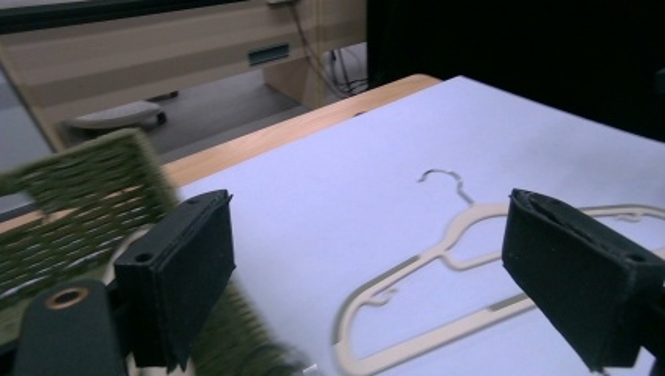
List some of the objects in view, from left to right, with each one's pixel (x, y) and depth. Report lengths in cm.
wooden desk: [65, 72], 112.2 cm
green woven basket: [90, 196], 29.6 cm
wooden desk: [184, 171], 47.8 cm
beige clothes hanger: [378, 290], 30.7 cm

